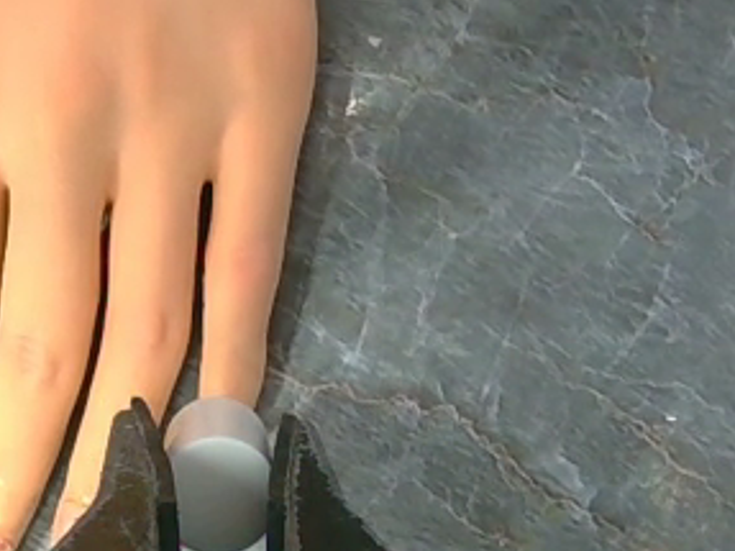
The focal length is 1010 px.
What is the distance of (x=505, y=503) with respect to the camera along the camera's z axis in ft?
0.579

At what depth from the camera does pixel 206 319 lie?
177 millimetres

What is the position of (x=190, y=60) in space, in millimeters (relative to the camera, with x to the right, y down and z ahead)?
(-29, -35, 161)

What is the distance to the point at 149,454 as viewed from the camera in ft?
0.415

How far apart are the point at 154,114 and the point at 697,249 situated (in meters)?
0.092

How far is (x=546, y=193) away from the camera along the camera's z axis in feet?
0.581

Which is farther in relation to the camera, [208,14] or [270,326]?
[270,326]

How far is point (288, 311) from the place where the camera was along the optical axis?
7.28 inches

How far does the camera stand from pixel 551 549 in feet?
0.573

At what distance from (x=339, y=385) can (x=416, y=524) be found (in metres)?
0.028

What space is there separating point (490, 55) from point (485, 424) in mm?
64

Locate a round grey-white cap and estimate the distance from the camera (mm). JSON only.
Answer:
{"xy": [218, 472], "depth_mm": 123}

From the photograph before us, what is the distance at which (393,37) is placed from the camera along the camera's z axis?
183 millimetres

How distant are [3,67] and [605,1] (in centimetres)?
10.2

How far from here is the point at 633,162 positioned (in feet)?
0.573

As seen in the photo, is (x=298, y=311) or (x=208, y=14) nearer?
(x=208, y=14)

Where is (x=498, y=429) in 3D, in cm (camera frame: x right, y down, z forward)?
(2.2, 2.7, 17.7)
